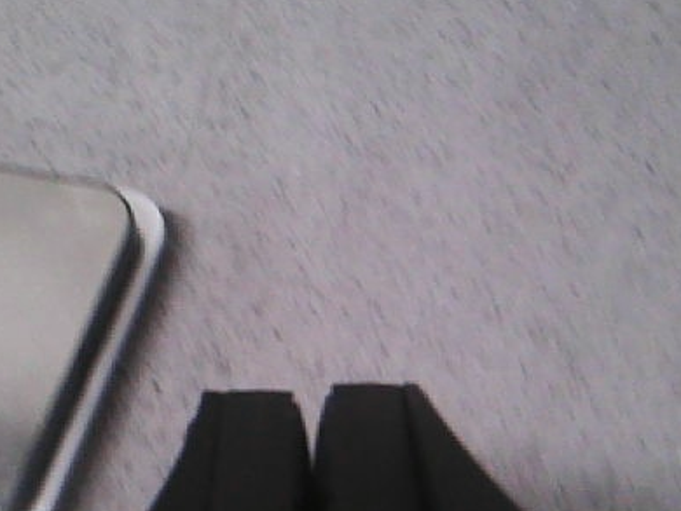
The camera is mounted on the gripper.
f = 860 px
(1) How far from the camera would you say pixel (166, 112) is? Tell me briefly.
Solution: Judging by eye, pixel (166, 112) is 39 cm from the camera.
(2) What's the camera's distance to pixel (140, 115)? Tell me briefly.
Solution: The range from the camera to pixel (140, 115) is 39 cm.
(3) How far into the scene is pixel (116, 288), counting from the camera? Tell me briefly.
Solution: The camera is separated from pixel (116, 288) by 32 cm.
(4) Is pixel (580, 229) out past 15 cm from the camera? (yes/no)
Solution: yes
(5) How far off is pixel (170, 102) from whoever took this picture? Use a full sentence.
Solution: From where the picture was taken, pixel (170, 102) is about 39 cm away.
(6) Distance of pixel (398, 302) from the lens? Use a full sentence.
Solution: Relative to the camera, pixel (398, 302) sits at a depth of 34 cm.
